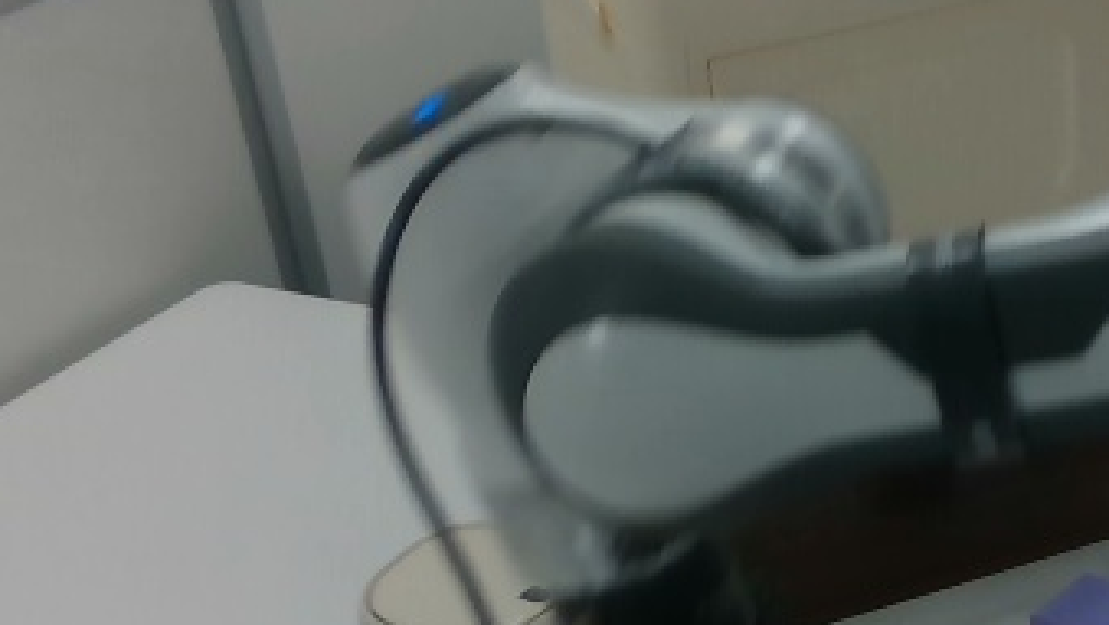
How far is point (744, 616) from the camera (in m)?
0.765
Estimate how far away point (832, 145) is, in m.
0.660
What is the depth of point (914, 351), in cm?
55.9
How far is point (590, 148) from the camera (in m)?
0.657
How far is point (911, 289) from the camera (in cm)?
55.3
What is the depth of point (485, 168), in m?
0.653
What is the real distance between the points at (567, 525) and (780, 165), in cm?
15.8
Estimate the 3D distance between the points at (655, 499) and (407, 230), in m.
0.145
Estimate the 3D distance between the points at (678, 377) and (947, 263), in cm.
8.2
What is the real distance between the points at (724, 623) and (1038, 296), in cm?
24.7
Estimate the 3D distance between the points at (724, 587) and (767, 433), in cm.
18.8
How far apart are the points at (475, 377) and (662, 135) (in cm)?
10.7
